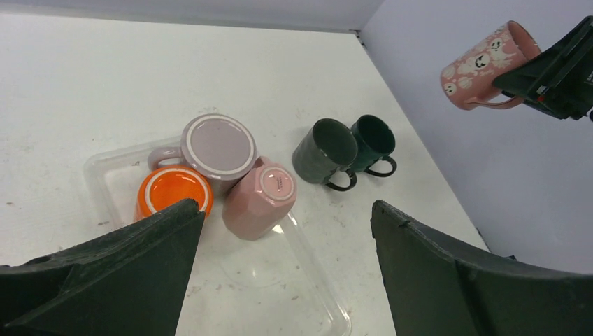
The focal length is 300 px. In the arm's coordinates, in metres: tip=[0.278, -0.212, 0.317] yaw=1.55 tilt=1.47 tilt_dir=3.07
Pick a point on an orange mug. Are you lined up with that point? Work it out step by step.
Orange mug: pixel (173, 183)
Going straight down, the gripper lands at: (180, 300)
Error right in the image ≈ -0.045 m
Error up in the image ≈ 0.111 m
Image right, in the arm's axes = (cos(yaw), sin(yaw)) = (cos(1.55), sin(1.55)) = (0.021, 1.000)
Image up, in the arm's axes = (-sin(yaw), cos(yaw)) = (-1.000, 0.021)
Move = error right * image right + error up * image up = -0.045 * (0.021, 1.000) + 0.111 * (-1.000, 0.021) = (-0.112, -0.043) m
New position = tip + move = (0.278, -0.212) + (-0.112, -0.043) = (0.166, -0.255) m
Length of the move = sqrt((-0.112)^2 + (-0.043)^2) = 0.120 m
Lined up (within 0.02 m)? 0.120 >= 0.02, so no
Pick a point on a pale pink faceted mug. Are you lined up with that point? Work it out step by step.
Pale pink faceted mug: pixel (260, 199)
Going straight down, the gripper lands at: (180, 300)
Error right in the image ≈ 0.055 m
Error up in the image ≈ 0.104 m
Image right, in the arm's axes = (cos(yaw), sin(yaw)) = (cos(1.55), sin(1.55)) = (0.021, 1.000)
Image up, in the arm's axes = (-sin(yaw), cos(yaw)) = (-1.000, 0.021)
Move = error right * image right + error up * image up = 0.055 * (0.021, 1.000) + 0.104 * (-1.000, 0.021) = (-0.103, 0.057) m
New position = tip + move = (0.278, -0.212) + (-0.103, 0.057) = (0.175, -0.155) m
Length of the move = sqrt((-0.103)^2 + 0.057^2) = 0.118 m
Lined up (within 0.02 m)? 0.118 >= 0.02, so no
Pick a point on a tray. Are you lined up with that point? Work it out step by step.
Tray: pixel (260, 293)
Going straight down, the gripper lands at: (180, 300)
Error right in the image ≈ 0.105 m
Error up in the image ≈ 0.019 m
Image right, in the arm's axes = (cos(yaw), sin(yaw)) = (cos(1.55), sin(1.55)) = (0.021, 1.000)
Image up, in the arm's axes = (-sin(yaw), cos(yaw)) = (-1.000, 0.021)
Move = error right * image right + error up * image up = 0.105 * (0.021, 1.000) + 0.019 * (-1.000, 0.021) = (-0.017, 0.105) m
New position = tip + move = (0.278, -0.212) + (-0.017, 0.105) = (0.261, -0.107) m
Length of the move = sqrt((-0.017)^2 + 0.105^2) = 0.106 m
Lined up (within 0.02 m)? 0.106 >= 0.02, so no
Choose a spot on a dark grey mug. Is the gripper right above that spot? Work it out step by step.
Dark grey mug: pixel (324, 154)
Going straight down, the gripper lands at: (180, 300)
Error right in the image ≈ 0.158 m
Error up in the image ≈ 0.216 m
Image right, in the arm's axes = (cos(yaw), sin(yaw)) = (cos(1.55), sin(1.55)) = (0.021, 1.000)
Image up, in the arm's axes = (-sin(yaw), cos(yaw)) = (-1.000, 0.021)
Move = error right * image right + error up * image up = 0.158 * (0.021, 1.000) + 0.216 * (-1.000, 0.021) = (-0.213, 0.163) m
New position = tip + move = (0.278, -0.212) + (-0.213, 0.163) = (0.065, -0.049) m
Length of the move = sqrt((-0.213)^2 + 0.163^2) = 0.268 m
Lined up (within 0.02 m)? 0.268 >= 0.02, so no
